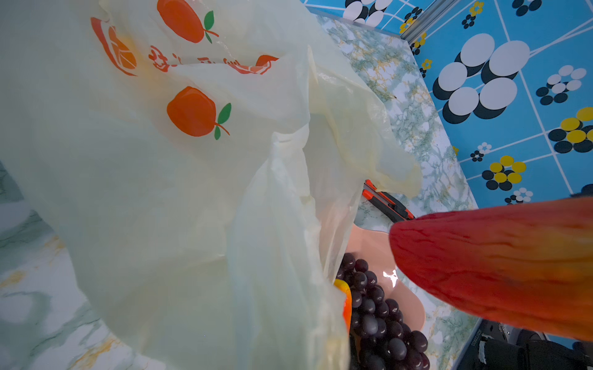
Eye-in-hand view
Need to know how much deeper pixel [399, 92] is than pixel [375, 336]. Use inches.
About 12.4 in
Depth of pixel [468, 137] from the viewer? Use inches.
About 25.0 in
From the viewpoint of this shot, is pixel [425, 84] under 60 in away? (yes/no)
Yes
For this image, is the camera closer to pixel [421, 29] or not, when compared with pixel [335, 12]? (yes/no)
No
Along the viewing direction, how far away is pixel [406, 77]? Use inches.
About 23.3 in
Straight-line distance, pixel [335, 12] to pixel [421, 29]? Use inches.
About 13.0 in
